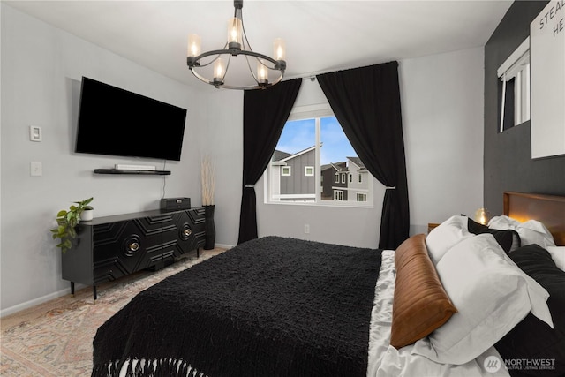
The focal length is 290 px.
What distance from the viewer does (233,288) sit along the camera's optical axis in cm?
142

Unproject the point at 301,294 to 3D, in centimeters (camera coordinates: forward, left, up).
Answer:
(137, -9, -50)

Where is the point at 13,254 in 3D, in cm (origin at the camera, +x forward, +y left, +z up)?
(248, 233, -57)

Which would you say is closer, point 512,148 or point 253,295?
point 253,295

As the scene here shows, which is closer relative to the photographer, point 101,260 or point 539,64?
point 539,64

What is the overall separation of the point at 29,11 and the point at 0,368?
2.79m

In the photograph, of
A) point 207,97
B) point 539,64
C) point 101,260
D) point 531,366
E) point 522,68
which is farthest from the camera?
point 207,97

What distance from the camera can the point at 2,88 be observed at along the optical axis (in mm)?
2383

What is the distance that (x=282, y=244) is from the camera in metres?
2.31

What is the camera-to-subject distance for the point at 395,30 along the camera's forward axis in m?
2.78

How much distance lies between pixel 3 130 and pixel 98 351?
2.19 meters

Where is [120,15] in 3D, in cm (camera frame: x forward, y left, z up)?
(254, 144, 153)

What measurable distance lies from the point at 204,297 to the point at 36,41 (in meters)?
2.95

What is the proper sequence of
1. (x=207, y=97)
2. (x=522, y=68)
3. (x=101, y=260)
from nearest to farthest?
1. (x=522, y=68)
2. (x=101, y=260)
3. (x=207, y=97)

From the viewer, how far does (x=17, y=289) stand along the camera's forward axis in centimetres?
250

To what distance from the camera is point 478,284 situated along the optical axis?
3.00 feet

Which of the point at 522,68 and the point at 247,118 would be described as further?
the point at 247,118

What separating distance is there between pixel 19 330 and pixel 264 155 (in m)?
3.05

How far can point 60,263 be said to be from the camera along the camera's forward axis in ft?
9.21

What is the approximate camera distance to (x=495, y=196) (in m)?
2.74

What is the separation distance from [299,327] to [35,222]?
2795 mm

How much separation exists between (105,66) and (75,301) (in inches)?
97.3

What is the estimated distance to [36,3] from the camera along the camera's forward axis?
2395mm
